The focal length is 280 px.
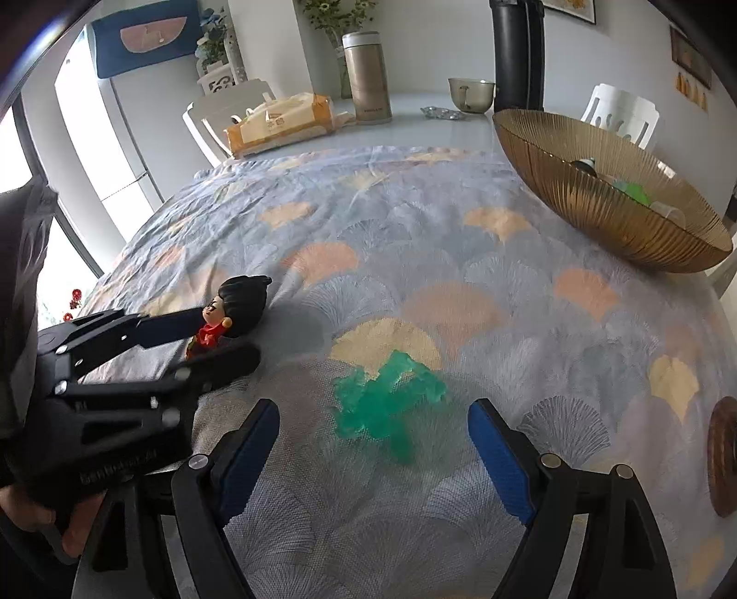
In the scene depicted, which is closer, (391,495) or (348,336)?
(391,495)

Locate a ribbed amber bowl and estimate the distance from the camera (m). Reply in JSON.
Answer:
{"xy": [599, 217], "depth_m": 0.125}

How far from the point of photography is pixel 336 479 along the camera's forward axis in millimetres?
109

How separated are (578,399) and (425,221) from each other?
0.164 m

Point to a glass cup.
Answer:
(472,95)

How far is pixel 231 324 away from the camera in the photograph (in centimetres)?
14.5

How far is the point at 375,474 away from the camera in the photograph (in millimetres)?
109

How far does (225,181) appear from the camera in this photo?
34.3 cm

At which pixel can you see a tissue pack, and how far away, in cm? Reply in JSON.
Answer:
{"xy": [281, 122], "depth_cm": 37.6}

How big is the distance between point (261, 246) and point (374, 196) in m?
0.110

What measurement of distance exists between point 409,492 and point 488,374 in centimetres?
6.6

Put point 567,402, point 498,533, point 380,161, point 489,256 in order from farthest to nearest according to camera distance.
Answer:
1. point 380,161
2. point 489,256
3. point 567,402
4. point 498,533

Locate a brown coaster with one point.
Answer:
(723, 456)

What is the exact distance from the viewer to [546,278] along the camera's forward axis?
159 millimetres

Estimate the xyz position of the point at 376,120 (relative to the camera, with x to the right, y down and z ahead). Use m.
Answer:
(0.009, -0.383, 0.424)

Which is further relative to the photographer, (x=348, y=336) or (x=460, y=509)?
(x=348, y=336)

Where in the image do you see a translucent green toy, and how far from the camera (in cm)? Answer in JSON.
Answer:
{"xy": [387, 401], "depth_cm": 12.8}

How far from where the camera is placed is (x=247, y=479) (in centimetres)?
7.3

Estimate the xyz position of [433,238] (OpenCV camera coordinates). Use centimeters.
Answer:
(4.5, -6.4, 19.3)

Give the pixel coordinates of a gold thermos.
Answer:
(369, 76)

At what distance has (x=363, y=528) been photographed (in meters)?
0.095

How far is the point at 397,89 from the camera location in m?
0.733

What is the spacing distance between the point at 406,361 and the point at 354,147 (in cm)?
33.9
